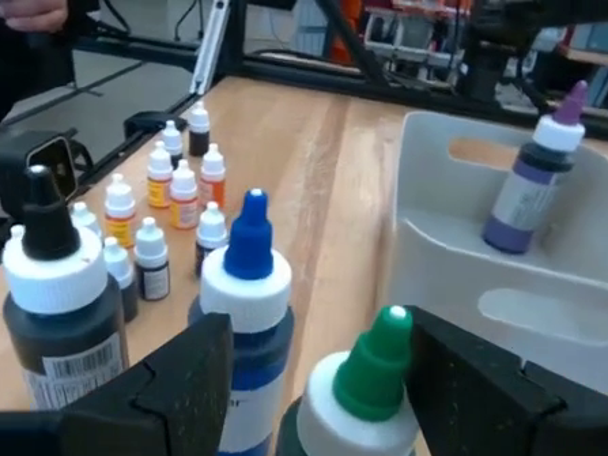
Q1. Relative to the gripper's current aim, how far over and up or down is the blue bottle at <248, 335>? Answer in a sentence.
A1. Slide 18 millimetres left and 15 millimetres down.

Q2. Do we move right or left to line up with the purple bottle at <529, 172>? Tell me briefly.
A2. My answer: right.

Q3. Under 12 millimetres from my fingertips to the green-topped bottle at <365, 400>?
A3. no

Q4. What is the remaining forward travel for the fingers to reach the purple bottle at <529, 172>? Tell me briefly.
A4. About 202 millimetres, forward only.

